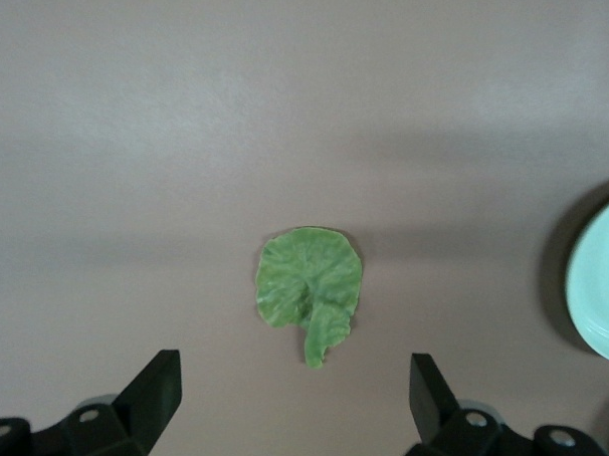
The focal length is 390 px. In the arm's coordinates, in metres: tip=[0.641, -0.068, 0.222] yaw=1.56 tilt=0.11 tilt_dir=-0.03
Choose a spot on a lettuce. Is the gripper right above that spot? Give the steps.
Lettuce: pixel (310, 271)
Going straight down, the gripper lands at: (310, 244)
Gap right in the picture ≈ -0.001 m
Gap up in the picture ≈ -0.028 m
Picture right, in the arm's axes = (cos(yaw), sin(yaw)) = (cos(1.56), sin(1.56)) = (0.011, 1.000)
Picture up, in the arm's axes = (-sin(yaw), cos(yaw)) = (-1.000, 0.011)
Move = gap right * picture right + gap up * picture up = -0.001 * (0.011, 1.000) + (-0.028) * (-1.000, 0.011) = (0.028, -0.001) m
New position = tip + move = (0.641, -0.068) + (0.028, -0.001) = (0.669, -0.069) m
Distance to move = sqrt(0.028^2 + (-0.001)^2) = 0.028 m
Lined up (within 0.02 m)? 0.028 >= 0.02, so no
